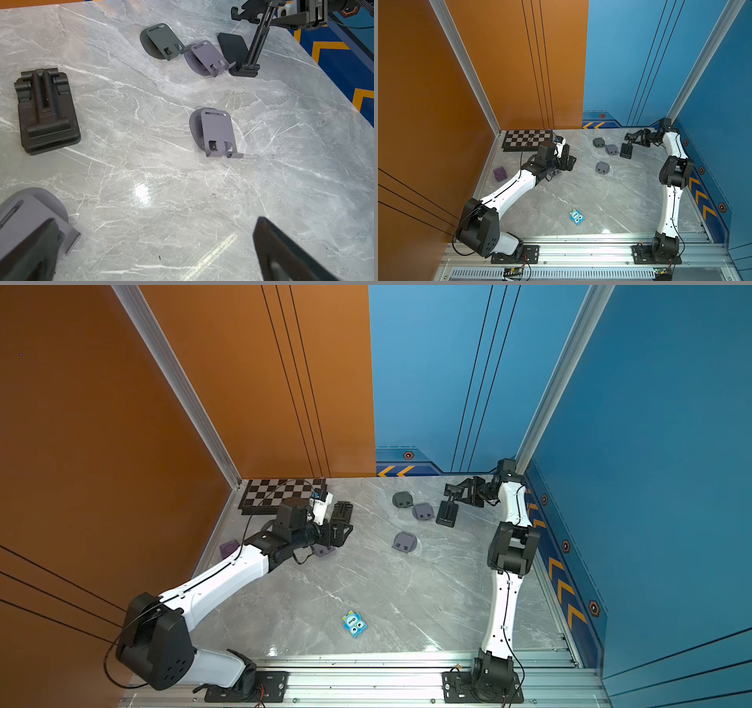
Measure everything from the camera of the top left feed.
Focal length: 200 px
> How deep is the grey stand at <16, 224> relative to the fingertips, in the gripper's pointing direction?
7.7 centimetres
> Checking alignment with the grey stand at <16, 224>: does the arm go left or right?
left
